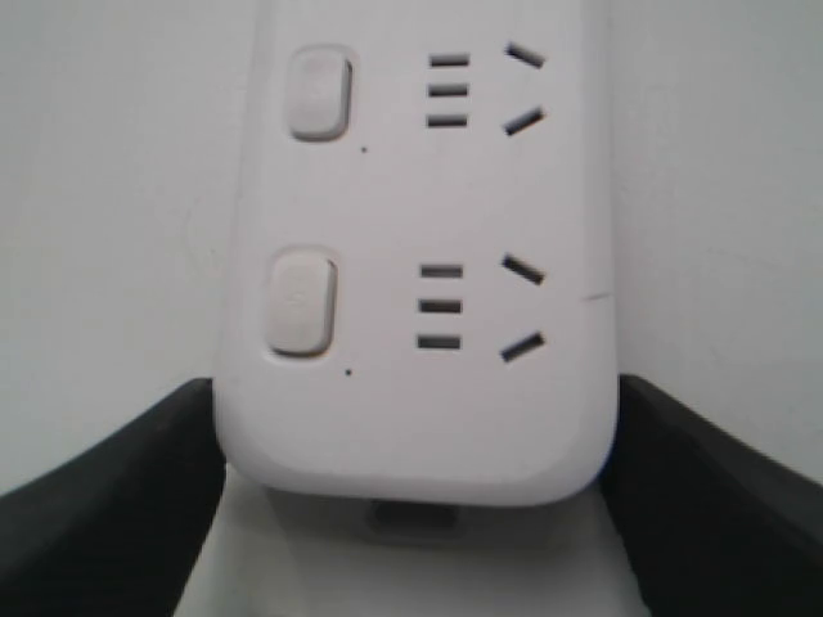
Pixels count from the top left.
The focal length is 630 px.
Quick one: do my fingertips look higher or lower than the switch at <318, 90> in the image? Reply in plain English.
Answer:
The fingertips are lower in the image.
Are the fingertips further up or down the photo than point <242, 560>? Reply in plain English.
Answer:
The fingertips are further up in the photo.
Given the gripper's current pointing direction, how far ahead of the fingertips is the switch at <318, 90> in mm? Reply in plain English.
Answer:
26 mm more.
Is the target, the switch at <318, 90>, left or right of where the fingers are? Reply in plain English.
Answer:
Left, no doubt.
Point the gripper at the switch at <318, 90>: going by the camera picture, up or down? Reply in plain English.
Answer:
Up, in its own frame.
